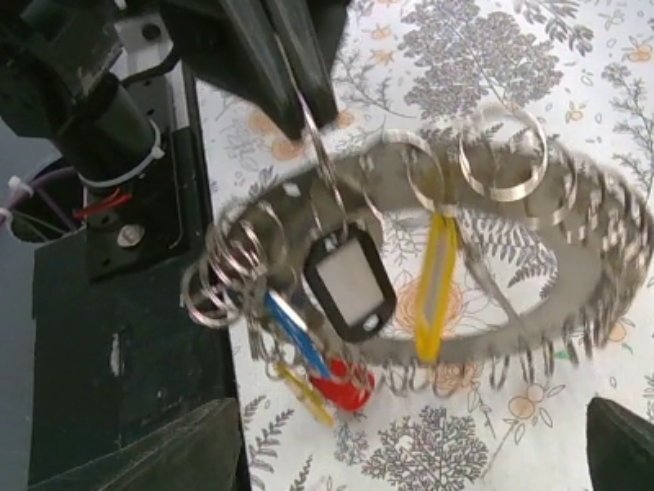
Zoomed in at the top of this image and scrolling down, which of the yellow key seen at column 438, row 265 or the red tag seen at column 347, row 396 comes into view first?
the yellow key
Moving the yellow key seen at column 438, row 265 and the red tag seen at column 347, row 396 only sideways so that one eclipses the other as seen from the camera, which does the eclipsing, the red tag seen at column 347, row 396 or the yellow key seen at column 438, row 265?
the yellow key
Scanning the photo from top to bottom, do you reach the red tag seen at column 347, row 396 after the yellow key seen at column 438, row 265?
yes
